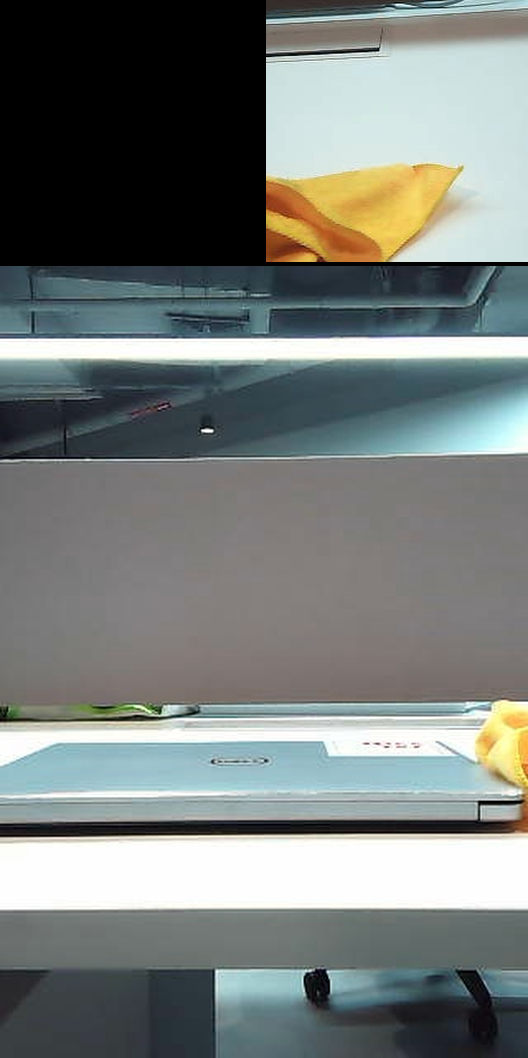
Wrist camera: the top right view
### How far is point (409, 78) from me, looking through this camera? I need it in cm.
57.9 cm

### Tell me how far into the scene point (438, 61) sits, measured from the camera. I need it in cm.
61.6 cm

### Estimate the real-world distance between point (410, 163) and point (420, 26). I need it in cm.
34.5 cm

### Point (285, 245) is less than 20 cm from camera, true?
no

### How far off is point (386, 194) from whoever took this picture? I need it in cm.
37.7 cm

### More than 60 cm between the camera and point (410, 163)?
no

